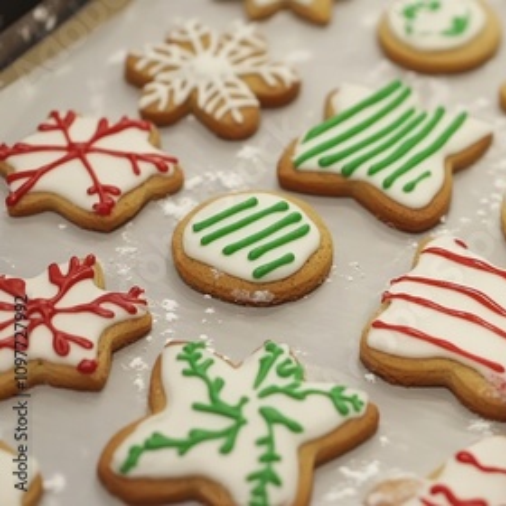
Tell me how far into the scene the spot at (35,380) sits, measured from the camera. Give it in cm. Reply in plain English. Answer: The spot at (35,380) sits about 53.5 cm away.
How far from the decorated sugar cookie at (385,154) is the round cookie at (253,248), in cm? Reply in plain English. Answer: Just about 6.5 cm.
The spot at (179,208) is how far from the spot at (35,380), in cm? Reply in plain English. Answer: roughly 8.8 cm
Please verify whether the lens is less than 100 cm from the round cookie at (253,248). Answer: yep
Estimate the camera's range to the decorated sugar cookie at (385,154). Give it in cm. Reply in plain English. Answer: Around 60.7 cm.
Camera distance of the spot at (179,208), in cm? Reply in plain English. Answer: Depth: 59.5 cm.
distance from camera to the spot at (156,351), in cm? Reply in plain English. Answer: Roughly 55.0 cm.
